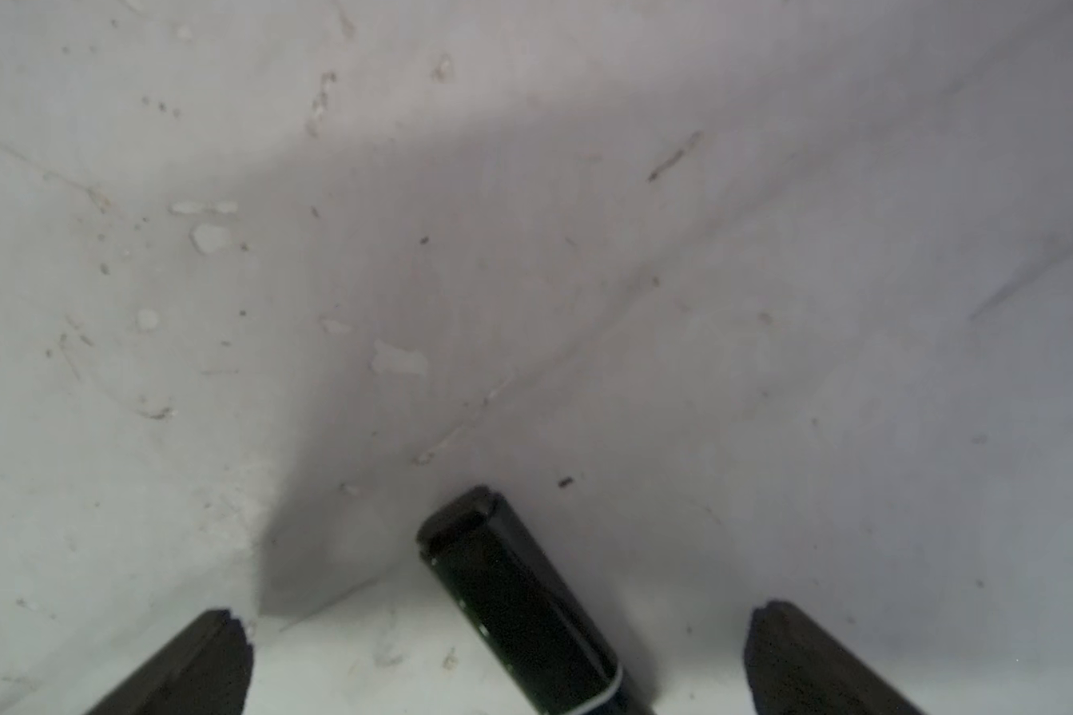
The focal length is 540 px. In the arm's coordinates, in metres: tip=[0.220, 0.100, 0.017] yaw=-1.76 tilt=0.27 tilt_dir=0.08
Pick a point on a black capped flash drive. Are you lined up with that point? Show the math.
Black capped flash drive: pixel (539, 632)
Spot straight below the gripper: (495, 636)
Offset right in the image: about 0.007 m
Offset up in the image: about 0.003 m
Image right, in the arm's axes = (cos(yaw), sin(yaw)) = (cos(-1.76), sin(-1.76)) = (-0.188, -0.982)
Image up, in the arm's axes = (-sin(yaw), cos(yaw)) = (0.982, -0.188)
Move = offset right * image right + offset up * image up = 0.007 * (-0.188, -0.982) + 0.003 * (0.982, -0.188) = (0.002, -0.007) m
New position = tip + move = (0.220, 0.100) + (0.002, -0.007) = (0.222, 0.093) m
Length of the move = sqrt(0.002^2 + (-0.007)^2) = 0.007 m
Lined up (within 0.02 m)? 0.007 < 0.02, so yes
